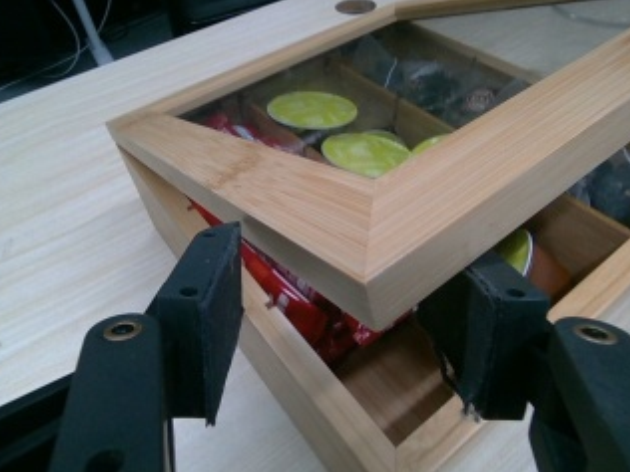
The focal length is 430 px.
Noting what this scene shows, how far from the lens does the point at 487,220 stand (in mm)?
85

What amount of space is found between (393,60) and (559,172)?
0.723ft

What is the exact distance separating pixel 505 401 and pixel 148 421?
5.8 centimetres

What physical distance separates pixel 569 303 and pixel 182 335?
0.148 m

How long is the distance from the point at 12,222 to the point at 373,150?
0.890 feet

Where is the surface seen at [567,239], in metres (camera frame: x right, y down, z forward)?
(0.119, 0.002, 0.209)

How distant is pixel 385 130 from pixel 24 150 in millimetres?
318

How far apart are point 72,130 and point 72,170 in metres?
0.061

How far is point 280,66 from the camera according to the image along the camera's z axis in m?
0.282

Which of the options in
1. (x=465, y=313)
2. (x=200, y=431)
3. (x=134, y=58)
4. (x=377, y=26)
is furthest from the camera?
(x=134, y=58)

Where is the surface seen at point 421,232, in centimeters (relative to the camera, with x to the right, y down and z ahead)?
(1.9, -0.1, 7.9)

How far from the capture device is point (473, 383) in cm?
7.7

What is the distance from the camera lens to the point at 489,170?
8.9cm

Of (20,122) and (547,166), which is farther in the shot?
(20,122)

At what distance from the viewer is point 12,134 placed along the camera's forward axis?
38.8cm

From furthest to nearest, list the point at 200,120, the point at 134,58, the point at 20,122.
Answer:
the point at 134,58, the point at 20,122, the point at 200,120

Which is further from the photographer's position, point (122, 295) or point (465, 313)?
point (122, 295)

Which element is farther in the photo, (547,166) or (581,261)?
(581,261)

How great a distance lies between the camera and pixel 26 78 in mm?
1755

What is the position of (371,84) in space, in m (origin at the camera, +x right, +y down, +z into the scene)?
(0.035, -0.095, 0.273)

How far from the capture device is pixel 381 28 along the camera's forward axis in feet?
1.038

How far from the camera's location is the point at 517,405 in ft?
0.244

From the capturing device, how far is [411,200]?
0.086 m
